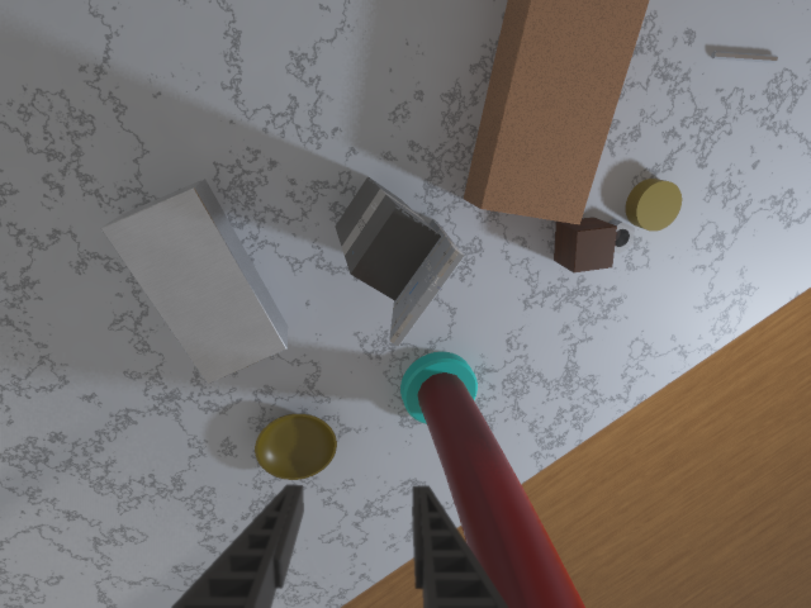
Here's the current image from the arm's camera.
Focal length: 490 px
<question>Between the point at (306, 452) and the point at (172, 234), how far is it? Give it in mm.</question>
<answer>roughly 298 millimeters</answer>
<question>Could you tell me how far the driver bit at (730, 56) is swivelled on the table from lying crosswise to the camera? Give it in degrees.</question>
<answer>roughly 2°</answer>
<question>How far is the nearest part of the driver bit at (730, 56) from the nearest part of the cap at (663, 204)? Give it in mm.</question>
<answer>roughly 125 millimeters</answer>
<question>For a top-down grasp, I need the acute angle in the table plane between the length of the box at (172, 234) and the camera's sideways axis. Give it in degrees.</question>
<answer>roughly 69°</answer>
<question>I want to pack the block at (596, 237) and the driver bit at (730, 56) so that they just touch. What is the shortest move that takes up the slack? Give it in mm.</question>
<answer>roughly 192 millimeters</answer>
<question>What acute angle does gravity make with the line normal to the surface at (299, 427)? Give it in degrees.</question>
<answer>roughly 1°</answer>
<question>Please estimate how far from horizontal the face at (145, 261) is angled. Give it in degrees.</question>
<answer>roughly 0°</answer>
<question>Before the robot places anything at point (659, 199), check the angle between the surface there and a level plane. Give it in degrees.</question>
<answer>roughly 0°</answer>
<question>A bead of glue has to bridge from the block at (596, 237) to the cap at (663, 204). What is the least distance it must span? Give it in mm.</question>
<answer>roughly 39 millimeters</answer>
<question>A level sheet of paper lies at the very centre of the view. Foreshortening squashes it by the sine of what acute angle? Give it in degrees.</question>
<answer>roughly 65°</answer>
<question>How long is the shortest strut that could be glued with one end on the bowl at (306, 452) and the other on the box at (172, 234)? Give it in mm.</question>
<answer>roughly 86 millimeters</answer>
